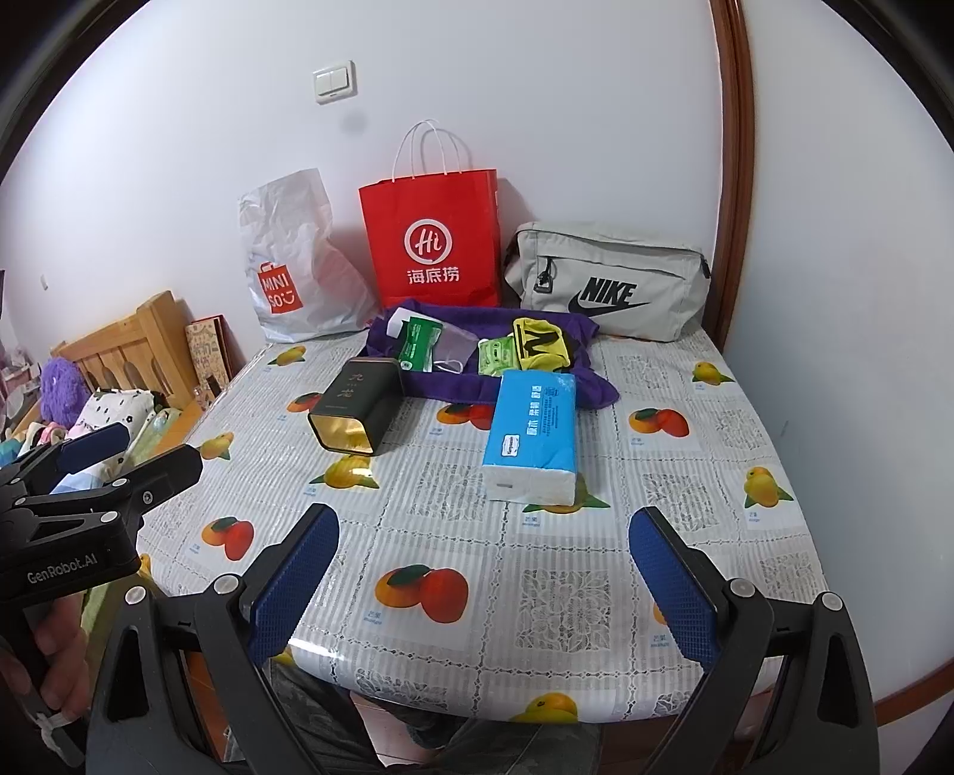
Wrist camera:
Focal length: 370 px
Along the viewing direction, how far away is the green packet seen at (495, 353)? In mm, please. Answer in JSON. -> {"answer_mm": 511}
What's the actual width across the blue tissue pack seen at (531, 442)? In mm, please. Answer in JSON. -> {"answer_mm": 85}
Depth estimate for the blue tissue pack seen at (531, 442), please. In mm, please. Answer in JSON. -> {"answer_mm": 348}
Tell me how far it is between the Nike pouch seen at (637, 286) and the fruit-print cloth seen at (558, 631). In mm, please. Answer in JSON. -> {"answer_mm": 526}
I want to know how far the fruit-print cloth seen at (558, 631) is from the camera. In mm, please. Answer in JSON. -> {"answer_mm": 254}
